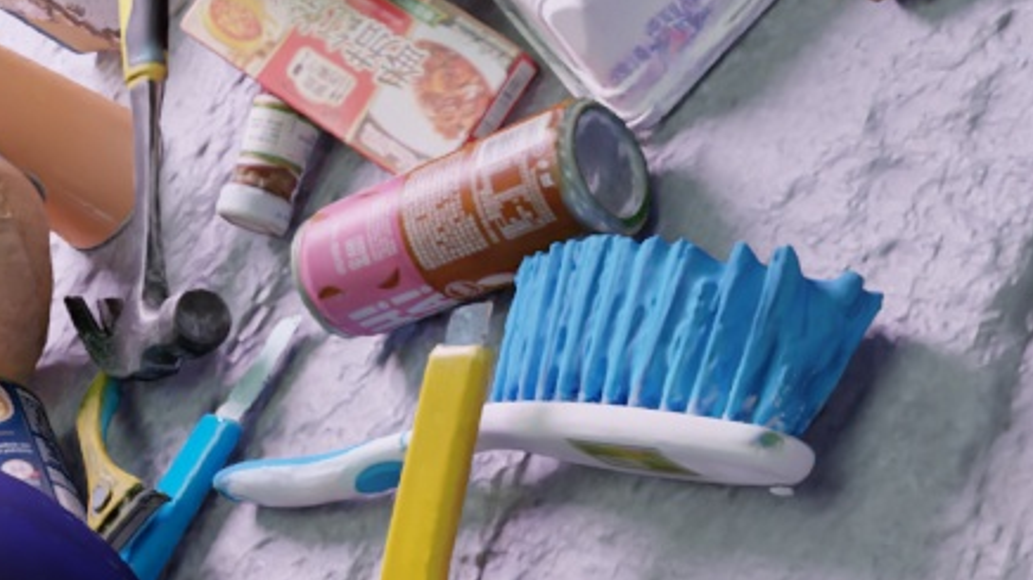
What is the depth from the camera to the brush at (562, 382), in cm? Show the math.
Edges: (216, 478), (815, 457)
Physical span across the view ≈ 22.3 cm
Span in the image = √((815 - 216)² + (478 - 457)²) = 599 px
Focal length ≈ 2170 px
Distance from the camera = focal length × physical span / span in the image = 2170 × 22.3 / 599 = 80.8 cm
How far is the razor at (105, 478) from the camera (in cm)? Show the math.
Edges: (81, 396), (137, 533)
Physical span across the view ≈ 6.7 cm
Span in the image = √((137 - 81)² + (533 - 396)²) = 148 px
Distance from the camera = focal length × physical span / span in the image = 2170 × 6.7 / 148 = 98.2 cm
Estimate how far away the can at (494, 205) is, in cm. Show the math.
Edges: (299, 295), (641, 148)
Physical span across the view ≈ 14.7 cm
Span in the image = √((641 - 299)² + (295 - 148)²) = 372 px
Distance from the camera = focal length × physical span / span in the image = 2170 × 14.7 / 372 = 85.8 cm
